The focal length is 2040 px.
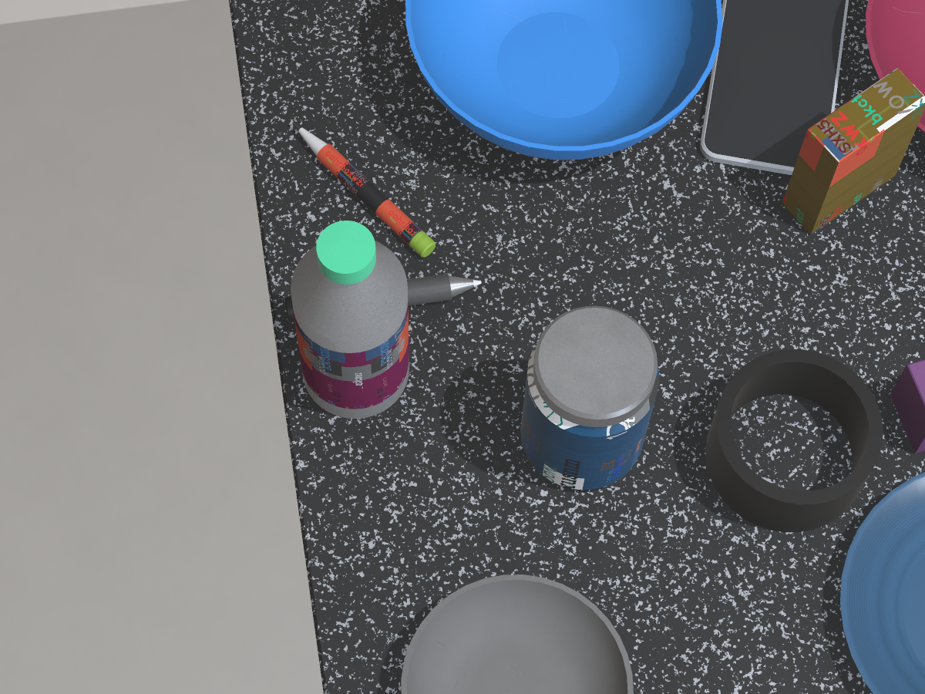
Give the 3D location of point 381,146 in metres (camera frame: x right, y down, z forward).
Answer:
(-0.049, -0.121, 1.238)

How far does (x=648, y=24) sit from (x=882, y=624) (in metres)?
0.397

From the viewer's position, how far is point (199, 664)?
174.2cm

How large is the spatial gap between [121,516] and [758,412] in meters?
0.787

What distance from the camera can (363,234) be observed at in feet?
3.399

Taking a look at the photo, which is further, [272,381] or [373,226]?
[272,381]

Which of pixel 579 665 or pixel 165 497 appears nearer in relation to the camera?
pixel 579 665

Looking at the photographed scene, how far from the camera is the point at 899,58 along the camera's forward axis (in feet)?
4.102

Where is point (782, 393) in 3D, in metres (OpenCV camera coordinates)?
(0.185, 0.027, 1.176)

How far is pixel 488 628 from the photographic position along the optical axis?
43.79 inches

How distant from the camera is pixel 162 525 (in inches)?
70.52

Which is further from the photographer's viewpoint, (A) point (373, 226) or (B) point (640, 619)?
(A) point (373, 226)

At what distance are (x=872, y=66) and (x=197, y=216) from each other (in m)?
0.821

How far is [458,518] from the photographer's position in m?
1.144

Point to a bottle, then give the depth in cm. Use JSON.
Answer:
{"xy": [351, 321], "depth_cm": 105.8}

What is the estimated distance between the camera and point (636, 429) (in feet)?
3.557

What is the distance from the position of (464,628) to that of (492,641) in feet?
0.058

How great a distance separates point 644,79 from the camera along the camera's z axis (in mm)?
1250
